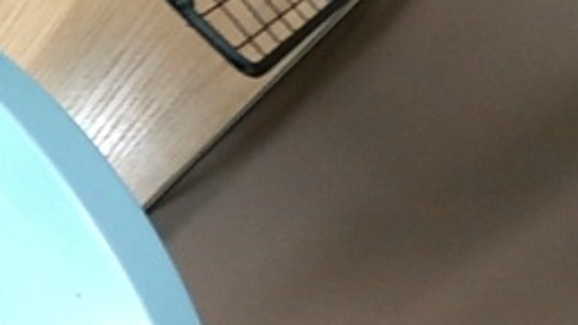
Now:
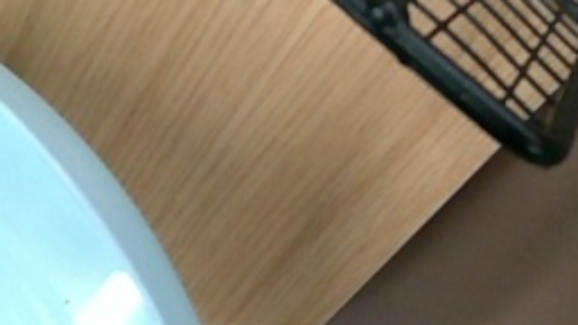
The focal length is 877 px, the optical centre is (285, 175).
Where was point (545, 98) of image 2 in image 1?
[277, 43]
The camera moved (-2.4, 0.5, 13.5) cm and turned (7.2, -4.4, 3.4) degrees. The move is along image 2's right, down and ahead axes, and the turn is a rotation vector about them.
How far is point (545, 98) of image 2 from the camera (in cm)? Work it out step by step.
Same point in image 1: (277, 43)
Lens distortion: small
With the camera's turn undone = (277, 43) rotated by (-7.2, 4.4, -3.4) degrees = (340, 153)
Shift in x = 340 - 545 = -205 px
Pixels from centre = 340 - 285 = 55 px
Depth = (focal length * move right - pixels from centre * move ahead) / shift = (877 * (-2.4) - 55 * 13.5) / (-205) = (-2104.8 - 742.5) / (-205) = -2847.3 / (-205) = 13.9 cm
